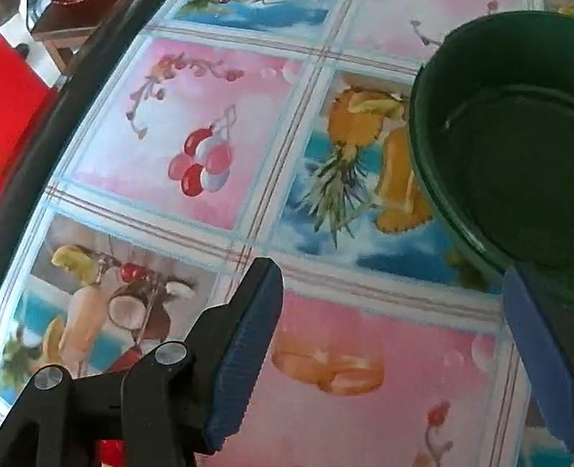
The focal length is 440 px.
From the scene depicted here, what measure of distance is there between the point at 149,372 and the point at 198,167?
0.621 feet

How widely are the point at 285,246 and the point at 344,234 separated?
0.031 metres

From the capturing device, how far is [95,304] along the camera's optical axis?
233mm

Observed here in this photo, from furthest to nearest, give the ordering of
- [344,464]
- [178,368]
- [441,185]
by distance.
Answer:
1. [344,464]
2. [441,185]
3. [178,368]

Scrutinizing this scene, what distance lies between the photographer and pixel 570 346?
0.239 ft

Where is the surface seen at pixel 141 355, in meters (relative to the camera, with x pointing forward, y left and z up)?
(0.220, 0.079, -0.065)

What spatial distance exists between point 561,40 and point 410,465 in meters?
0.247

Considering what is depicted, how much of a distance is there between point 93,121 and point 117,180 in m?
0.057

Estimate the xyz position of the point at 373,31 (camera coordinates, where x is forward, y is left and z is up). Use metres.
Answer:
(0.282, -0.057, 0.140)

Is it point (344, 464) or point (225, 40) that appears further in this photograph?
point (225, 40)

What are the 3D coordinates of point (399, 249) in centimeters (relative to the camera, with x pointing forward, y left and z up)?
(22.2, -5.7, -0.9)

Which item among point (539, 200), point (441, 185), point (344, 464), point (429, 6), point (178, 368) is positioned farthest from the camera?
point (429, 6)

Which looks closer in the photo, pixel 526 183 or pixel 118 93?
pixel 526 183

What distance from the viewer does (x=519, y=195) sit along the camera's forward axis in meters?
0.223

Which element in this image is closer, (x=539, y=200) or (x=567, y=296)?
(x=567, y=296)

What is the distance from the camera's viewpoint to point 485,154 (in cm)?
23.4

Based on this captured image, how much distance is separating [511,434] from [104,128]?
0.298m

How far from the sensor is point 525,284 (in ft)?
0.311

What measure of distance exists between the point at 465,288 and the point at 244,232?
0.388 ft

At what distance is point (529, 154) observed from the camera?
23.0 centimetres

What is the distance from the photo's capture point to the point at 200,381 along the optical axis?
82 mm

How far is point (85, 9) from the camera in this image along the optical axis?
740 millimetres

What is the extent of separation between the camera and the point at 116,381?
0.086 metres
